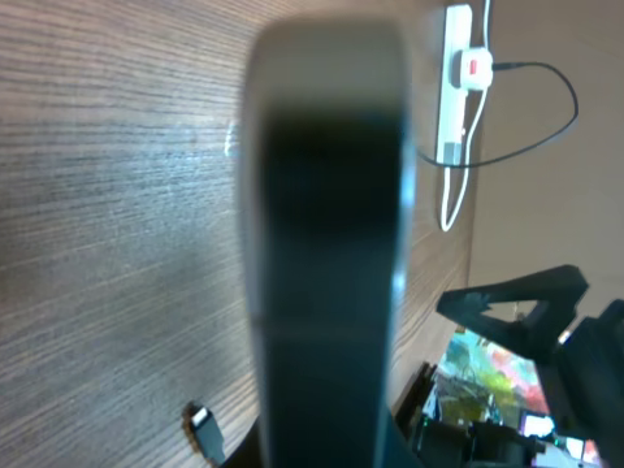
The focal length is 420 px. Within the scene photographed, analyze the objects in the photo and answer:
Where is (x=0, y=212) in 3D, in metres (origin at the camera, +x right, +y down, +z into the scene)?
(-0.090, -0.006, 0.125)

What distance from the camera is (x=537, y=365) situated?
0.248 meters

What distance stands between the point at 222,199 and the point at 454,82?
0.438 meters

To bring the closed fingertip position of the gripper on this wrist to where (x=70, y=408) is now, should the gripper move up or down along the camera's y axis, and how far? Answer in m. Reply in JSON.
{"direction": "down", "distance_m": 0.027}

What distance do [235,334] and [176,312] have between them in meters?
0.047

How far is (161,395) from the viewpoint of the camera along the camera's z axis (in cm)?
18.6

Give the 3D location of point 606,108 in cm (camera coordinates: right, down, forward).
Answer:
(55.1, -23.5, 75.8)

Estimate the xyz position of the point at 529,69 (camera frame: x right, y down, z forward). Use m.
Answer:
(0.433, -0.327, 0.815)

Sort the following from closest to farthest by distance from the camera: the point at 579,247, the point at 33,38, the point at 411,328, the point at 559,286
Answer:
the point at 33,38 → the point at 559,286 → the point at 411,328 → the point at 579,247

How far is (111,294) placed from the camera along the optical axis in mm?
159

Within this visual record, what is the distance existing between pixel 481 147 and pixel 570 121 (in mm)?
170

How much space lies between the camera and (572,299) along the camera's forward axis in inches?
9.00

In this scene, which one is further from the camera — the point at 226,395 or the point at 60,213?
the point at 226,395

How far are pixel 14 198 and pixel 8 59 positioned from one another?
39 mm

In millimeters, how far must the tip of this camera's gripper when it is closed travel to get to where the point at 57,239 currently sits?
102

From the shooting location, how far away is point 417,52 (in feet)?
1.456

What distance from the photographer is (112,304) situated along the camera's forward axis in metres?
0.160

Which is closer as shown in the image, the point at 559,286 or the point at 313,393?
the point at 313,393

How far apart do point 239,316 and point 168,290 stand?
0.180 ft

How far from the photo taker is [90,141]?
0.478ft

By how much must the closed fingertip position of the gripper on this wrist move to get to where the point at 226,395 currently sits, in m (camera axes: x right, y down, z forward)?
(-0.048, 0.052, 0.131)

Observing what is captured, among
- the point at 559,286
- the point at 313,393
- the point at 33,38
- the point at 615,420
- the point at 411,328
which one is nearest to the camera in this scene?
the point at 313,393

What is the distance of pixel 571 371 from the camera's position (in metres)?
0.228

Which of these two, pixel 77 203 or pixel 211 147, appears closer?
pixel 77 203

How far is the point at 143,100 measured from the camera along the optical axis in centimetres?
16.2

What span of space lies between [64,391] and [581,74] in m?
0.933

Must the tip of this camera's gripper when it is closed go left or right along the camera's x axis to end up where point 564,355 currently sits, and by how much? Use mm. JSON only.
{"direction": "right", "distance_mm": 143}
